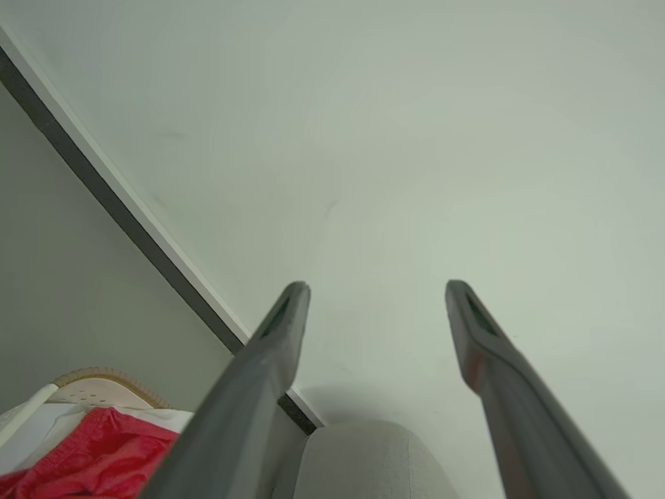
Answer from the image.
The distance between the lens and the spot at (50, 161) is 58.8 cm.
The segment joining the spot at (523, 190) and the spot at (223, 197) has a length of 50.5 cm.
Of the spot at (382, 57) and the spot at (223, 197), the lower depth value goes to the spot at (382, 57).
